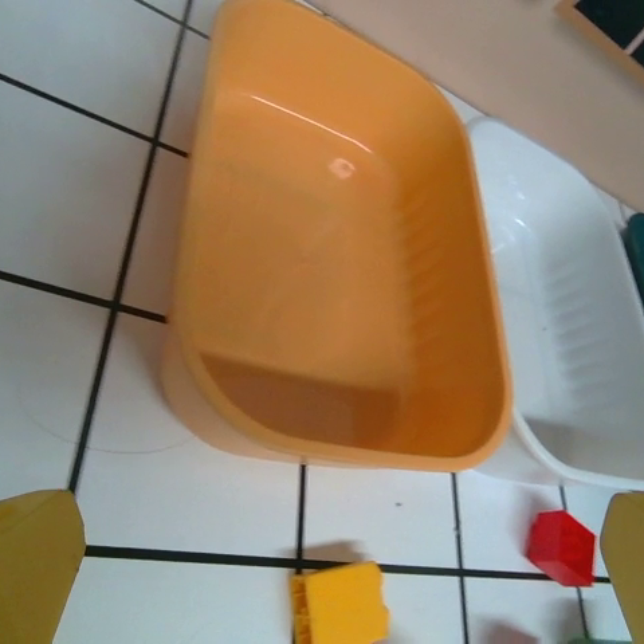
[request] Operator question: is the red lego at 561,546 on the right of the gripper? (yes/no)
[reply] yes
[request] Can you see if the white tub at 578,349 is left of the fingertips? (yes/no)
[reply] no
[request] In this image, is the yellow lego at 340,604 less than 0.3m from the tips of the fingers? (yes/no)
[reply] yes
[request] Given the gripper's current pointing direction, how far ahead of the fingertips is the white tub at 578,349? Reply in plain English.
[reply] 0.288m along the approach axis.
[request] To get the red lego at 561,546 straight ahead of the gripper, up or down in its camera view? Reply in plain English.
[reply] The gripper should go down.
[request] Is the arm lined up on the orange tub at 337,269, give or take 0.016m? (yes/no)
[reply] no
